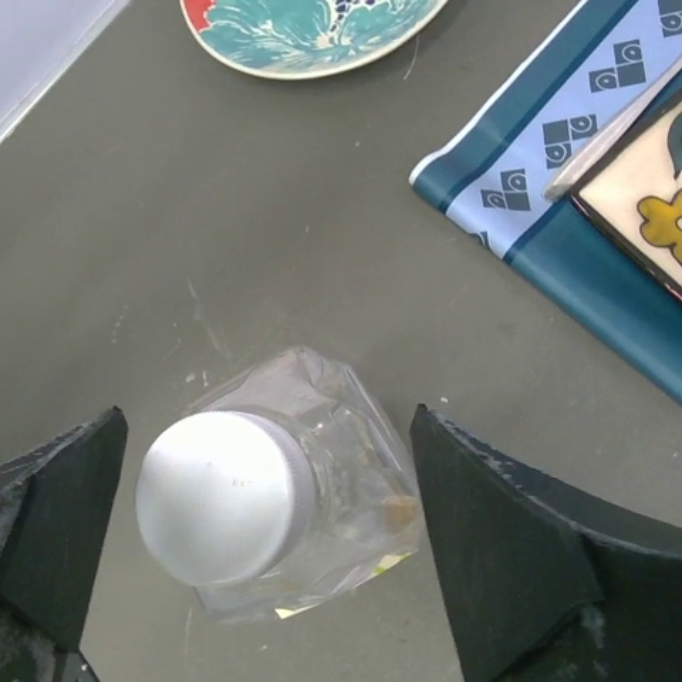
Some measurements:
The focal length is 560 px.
**Question:** Is the dark floral plate seen at (x=662, y=191) closer to the image's left edge than to its right edge?
(a) no
(b) yes
**Answer:** (a) no

**Question:** Facing the lens head-on, would the white cap seen at (x=223, y=503) be off to your left or right?
(a) right
(b) left
**Answer:** (a) right

**Question:** Is the pixel column number of the white cap seen at (x=223, y=503) lower than that of the image's centre column?
(a) yes
(b) no
**Answer:** (a) yes

